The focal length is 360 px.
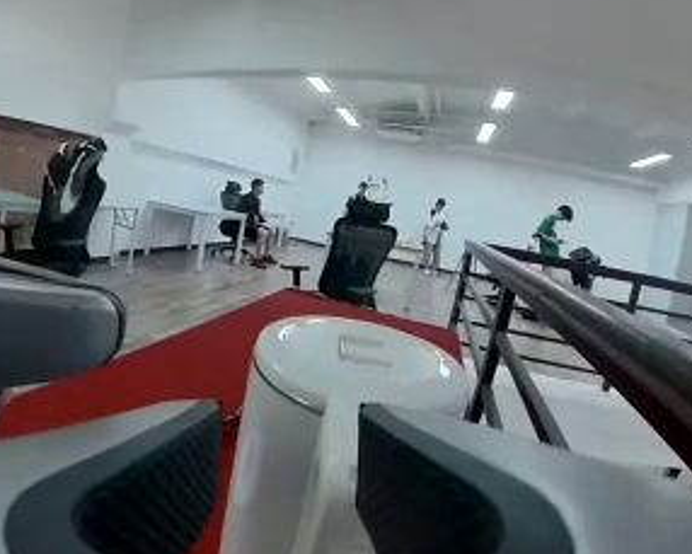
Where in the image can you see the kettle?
(318, 426)

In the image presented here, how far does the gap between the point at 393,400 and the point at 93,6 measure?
4.044 metres

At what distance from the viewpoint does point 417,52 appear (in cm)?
223.6

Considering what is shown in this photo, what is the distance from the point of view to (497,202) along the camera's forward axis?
5.449 meters

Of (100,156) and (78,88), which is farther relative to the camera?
(78,88)

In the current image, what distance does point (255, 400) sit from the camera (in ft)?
0.603

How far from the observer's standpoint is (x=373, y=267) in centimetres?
225.6

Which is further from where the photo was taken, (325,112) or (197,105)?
(325,112)

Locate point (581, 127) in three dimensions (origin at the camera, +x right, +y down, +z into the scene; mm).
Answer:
(3519, -2061, 4689)

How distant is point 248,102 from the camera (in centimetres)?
485.1

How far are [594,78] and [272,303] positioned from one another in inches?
98.53

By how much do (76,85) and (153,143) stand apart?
113.2cm

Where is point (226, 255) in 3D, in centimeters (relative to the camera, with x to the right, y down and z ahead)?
(-172.7, -29.6, 506.6)

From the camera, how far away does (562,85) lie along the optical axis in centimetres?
216.8

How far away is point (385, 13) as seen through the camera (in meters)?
2.225

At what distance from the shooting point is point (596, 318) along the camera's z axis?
0.441 meters

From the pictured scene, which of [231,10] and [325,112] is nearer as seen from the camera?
[231,10]

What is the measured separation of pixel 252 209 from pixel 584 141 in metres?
4.901
